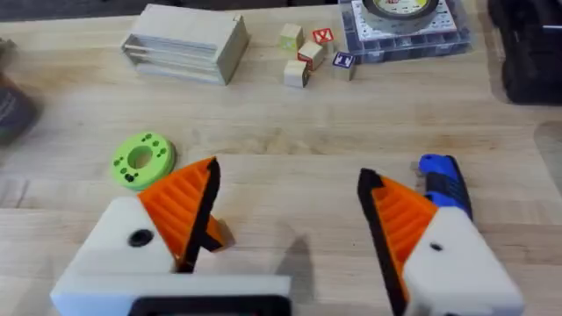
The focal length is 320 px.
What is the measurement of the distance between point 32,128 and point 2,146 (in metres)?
0.052

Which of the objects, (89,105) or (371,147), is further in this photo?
(89,105)

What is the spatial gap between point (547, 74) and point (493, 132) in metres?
0.091

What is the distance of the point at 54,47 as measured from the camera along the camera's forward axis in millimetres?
629

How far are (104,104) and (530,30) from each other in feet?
2.147

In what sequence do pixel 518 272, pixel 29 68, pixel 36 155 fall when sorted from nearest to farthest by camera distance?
pixel 518 272 → pixel 36 155 → pixel 29 68

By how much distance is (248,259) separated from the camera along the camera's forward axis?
396 millimetres

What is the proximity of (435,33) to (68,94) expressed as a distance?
618 mm

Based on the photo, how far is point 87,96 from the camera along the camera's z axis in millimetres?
558

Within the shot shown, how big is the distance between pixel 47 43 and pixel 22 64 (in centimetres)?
6.2

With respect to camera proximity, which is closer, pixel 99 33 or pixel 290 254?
pixel 290 254

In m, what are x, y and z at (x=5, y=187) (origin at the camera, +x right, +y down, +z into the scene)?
(-0.424, 0.052, 0.487)

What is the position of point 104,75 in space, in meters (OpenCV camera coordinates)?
(-0.325, -0.140, 0.576)

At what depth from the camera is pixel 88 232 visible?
1.438 feet

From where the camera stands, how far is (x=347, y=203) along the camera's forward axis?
41.5 centimetres

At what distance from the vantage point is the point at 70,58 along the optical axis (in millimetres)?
609

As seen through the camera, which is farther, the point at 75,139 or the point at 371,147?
the point at 75,139

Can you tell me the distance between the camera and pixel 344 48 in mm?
538

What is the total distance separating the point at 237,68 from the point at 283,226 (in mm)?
286

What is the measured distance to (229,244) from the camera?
16.03 inches

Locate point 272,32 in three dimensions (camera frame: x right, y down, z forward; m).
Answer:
(-0.022, -0.217, 0.579)

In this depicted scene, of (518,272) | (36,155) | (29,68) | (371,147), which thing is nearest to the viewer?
(518,272)

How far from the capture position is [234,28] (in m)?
0.519
